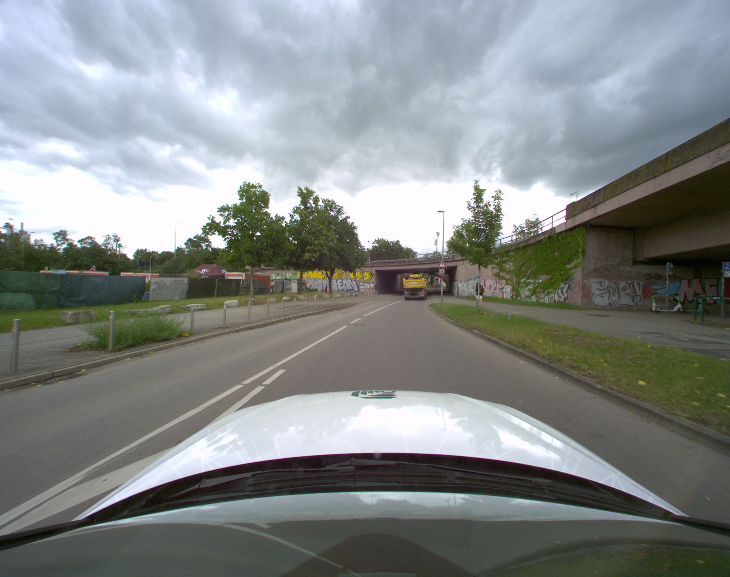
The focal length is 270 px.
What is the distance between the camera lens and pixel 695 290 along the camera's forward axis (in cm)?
1745

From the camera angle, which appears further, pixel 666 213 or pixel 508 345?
pixel 666 213

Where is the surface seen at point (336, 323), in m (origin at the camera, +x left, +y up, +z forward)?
(1.50, -1.60, 12.15)

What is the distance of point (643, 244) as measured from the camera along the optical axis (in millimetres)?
17773

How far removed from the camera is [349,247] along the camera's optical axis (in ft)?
126

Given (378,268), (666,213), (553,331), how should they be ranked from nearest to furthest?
(553,331), (666,213), (378,268)

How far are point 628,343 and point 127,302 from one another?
24.0 m

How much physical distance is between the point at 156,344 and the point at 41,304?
41.6 ft

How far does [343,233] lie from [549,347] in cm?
3270

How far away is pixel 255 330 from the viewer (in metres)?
10.2

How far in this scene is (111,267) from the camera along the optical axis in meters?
60.6

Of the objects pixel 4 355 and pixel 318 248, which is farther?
pixel 318 248

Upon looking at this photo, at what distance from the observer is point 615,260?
18.0 m

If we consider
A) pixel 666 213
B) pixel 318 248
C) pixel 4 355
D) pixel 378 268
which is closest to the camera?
pixel 4 355

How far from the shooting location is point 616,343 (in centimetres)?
637

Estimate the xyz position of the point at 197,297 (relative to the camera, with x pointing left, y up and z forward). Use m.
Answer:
(14.82, -0.89, 23.38)

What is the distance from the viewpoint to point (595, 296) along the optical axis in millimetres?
18121

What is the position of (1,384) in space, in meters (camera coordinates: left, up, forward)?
(5.64, -1.47, 4.17)

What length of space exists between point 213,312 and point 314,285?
132 feet

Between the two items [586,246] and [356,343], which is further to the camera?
[586,246]

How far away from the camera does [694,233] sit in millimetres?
14744

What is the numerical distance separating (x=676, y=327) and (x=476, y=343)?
26.3 feet

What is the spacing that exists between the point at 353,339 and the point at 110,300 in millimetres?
17110
